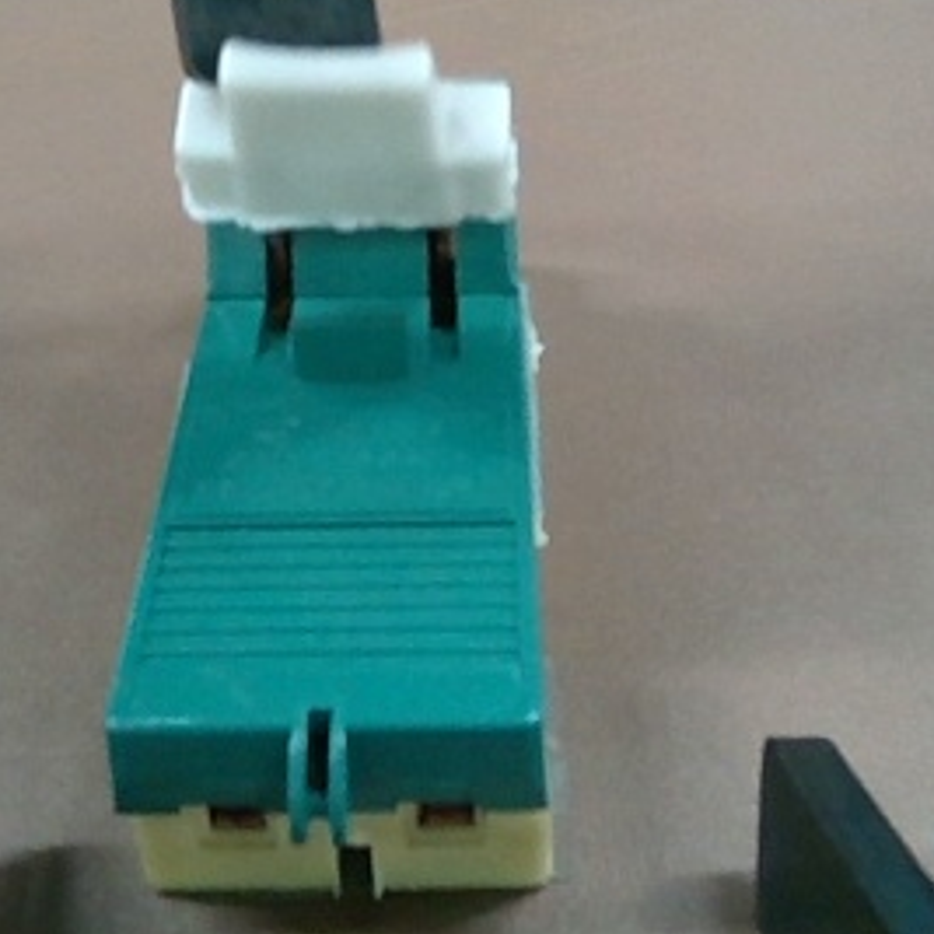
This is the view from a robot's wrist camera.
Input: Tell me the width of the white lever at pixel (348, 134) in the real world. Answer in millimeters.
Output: Close to 24 millimeters.
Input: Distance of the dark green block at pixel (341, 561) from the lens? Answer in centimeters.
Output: Its depth is about 14.6 centimeters.
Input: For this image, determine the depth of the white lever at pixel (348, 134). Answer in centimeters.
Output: Depth: 16.7 centimeters.
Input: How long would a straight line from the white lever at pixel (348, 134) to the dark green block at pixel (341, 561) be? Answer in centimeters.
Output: Best guess: 5.3 centimeters.
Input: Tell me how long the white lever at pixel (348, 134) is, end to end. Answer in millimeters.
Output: About 43 millimeters, I think.
